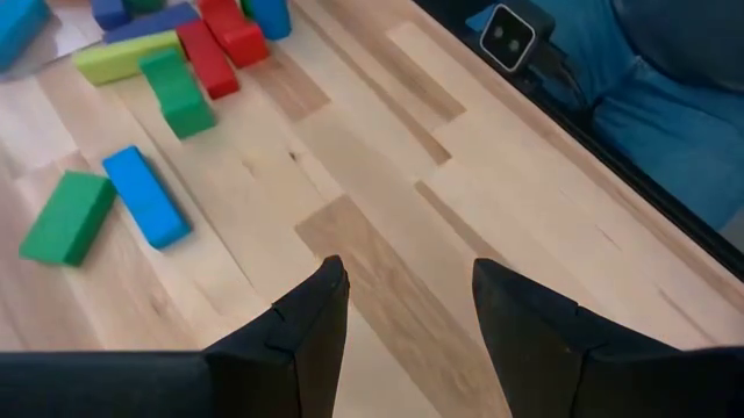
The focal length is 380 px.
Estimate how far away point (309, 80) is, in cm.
31.8
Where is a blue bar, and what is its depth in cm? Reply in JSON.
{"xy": [144, 194], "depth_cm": 24.8}
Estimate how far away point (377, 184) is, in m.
0.282
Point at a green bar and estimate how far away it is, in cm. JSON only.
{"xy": [68, 217], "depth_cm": 23.6}
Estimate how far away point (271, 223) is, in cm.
26.2
